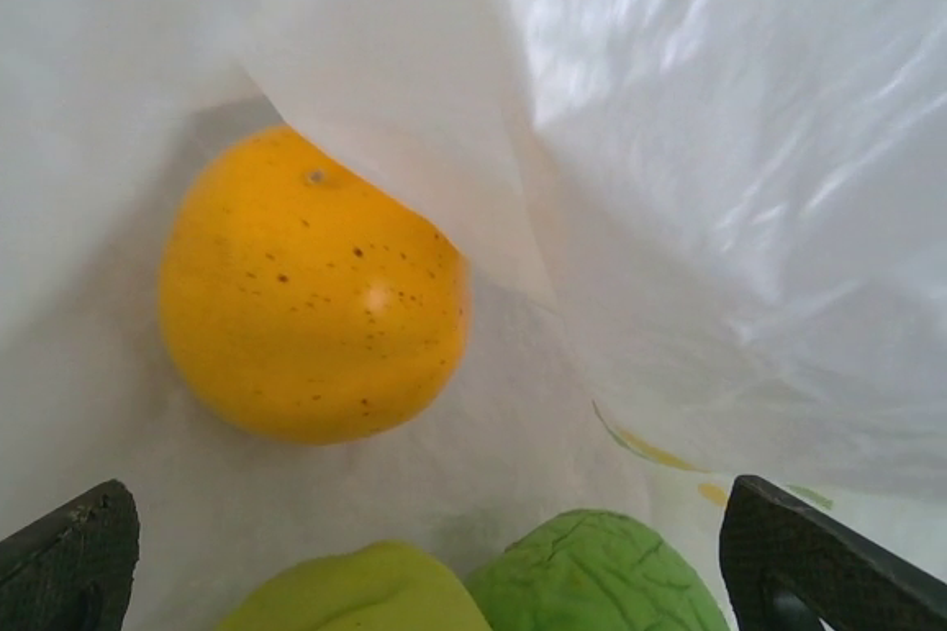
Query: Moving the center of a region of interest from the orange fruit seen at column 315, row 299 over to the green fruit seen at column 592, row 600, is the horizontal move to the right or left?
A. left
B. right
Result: B.
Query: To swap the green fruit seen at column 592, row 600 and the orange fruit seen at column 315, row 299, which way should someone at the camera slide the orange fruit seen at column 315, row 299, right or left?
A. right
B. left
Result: A.
